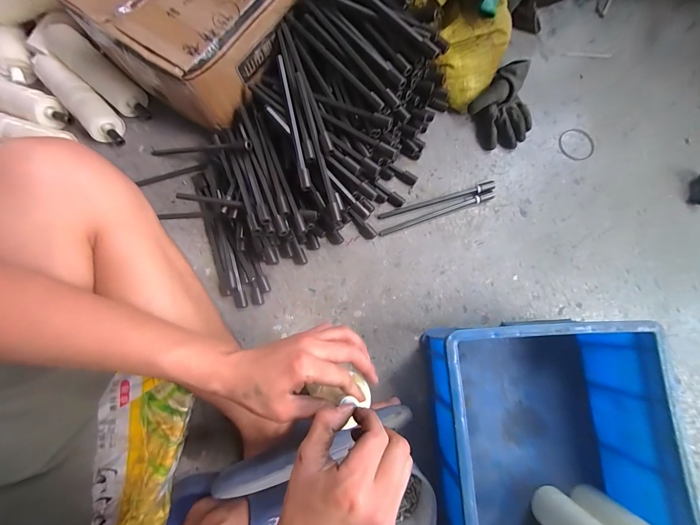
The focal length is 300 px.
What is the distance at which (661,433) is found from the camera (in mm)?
394

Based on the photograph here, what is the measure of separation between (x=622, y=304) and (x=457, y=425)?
43.7cm

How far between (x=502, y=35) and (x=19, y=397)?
898mm

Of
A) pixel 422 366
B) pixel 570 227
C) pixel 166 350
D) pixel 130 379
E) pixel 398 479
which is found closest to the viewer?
pixel 398 479

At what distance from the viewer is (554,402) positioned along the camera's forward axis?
524mm

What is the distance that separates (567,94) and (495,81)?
0.176m

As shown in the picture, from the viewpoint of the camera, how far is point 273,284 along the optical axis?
21.91 inches

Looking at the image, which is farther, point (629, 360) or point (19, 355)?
point (629, 360)

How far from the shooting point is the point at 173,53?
427 millimetres

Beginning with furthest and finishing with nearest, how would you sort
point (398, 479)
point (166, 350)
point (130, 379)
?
point (130, 379) > point (166, 350) > point (398, 479)

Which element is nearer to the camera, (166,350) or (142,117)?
(166,350)

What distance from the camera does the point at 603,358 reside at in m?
0.474

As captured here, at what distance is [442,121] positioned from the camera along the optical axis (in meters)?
0.621

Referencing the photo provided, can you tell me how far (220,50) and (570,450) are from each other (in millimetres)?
861

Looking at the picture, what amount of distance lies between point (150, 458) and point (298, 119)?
1.781 ft

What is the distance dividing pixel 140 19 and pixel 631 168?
0.925 metres

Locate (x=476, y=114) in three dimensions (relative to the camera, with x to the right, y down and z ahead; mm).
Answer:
(264, -309, 618)

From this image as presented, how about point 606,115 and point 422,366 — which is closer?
point 422,366

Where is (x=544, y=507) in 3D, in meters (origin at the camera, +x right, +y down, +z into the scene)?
(0.302, 0.379, 0.459)

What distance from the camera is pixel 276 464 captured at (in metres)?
0.386

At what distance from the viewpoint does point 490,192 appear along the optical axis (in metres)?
0.582

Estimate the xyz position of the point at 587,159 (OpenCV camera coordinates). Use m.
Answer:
(0.493, -0.213, 0.616)

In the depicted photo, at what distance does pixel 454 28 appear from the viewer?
1.861ft
